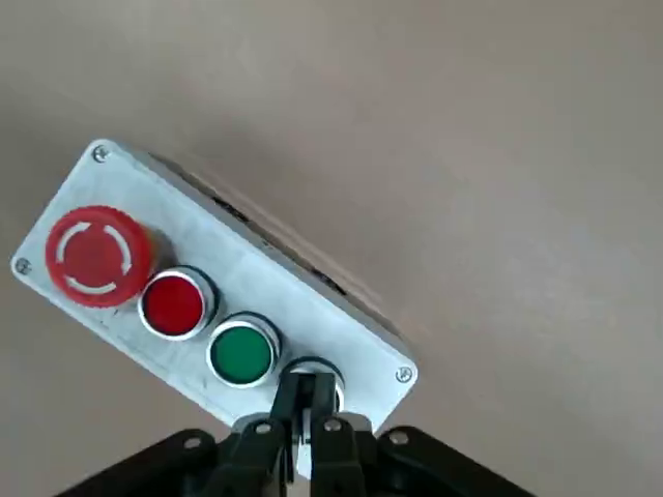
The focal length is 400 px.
(1) In the real world, how wide is the green button at (240,352), in cm? Roughly is fine. Tell me briefly.
Solution: Best guess: 2 cm.
(2) For my lab report, what is the width of the red button at (99,254), in cm? Roughly is fine. Answer in a sentence.
Solution: That'd be about 4 cm.
(3) How far does the red button at (99,254) lie from the point of view of this shot, in cm? Roughly is fine. Tell me briefly.
Solution: About 15 cm.
